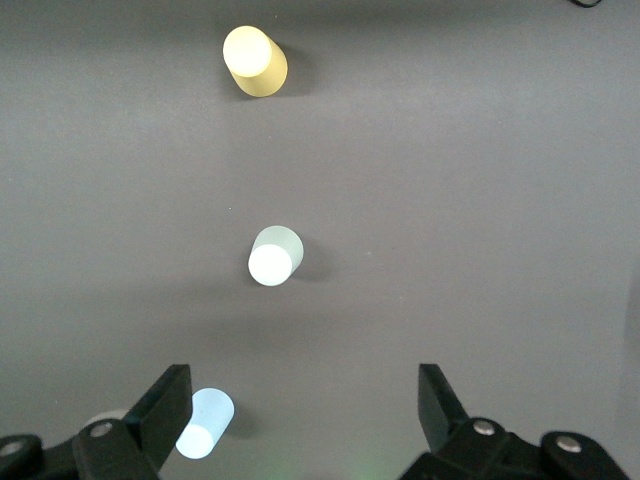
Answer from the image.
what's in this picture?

A gray surface with pale yellow, mint and light blue cylindrical objects on it, and black gripper fingers at the bottom edge.

Distance of the mint cup at x=275, y=254 from camera < 20 cm? Return a boolean.

false

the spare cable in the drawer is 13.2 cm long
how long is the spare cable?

13.2 cm

Give me the depth of the yellow cup at x=254, y=60. (in centimetres) Round it.

~45 cm

Find the depth of the light blue cup at x=205, y=423. (in centimetres) Round it.

~57 cm

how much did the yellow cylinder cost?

can't tell from the photo

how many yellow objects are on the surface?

just one

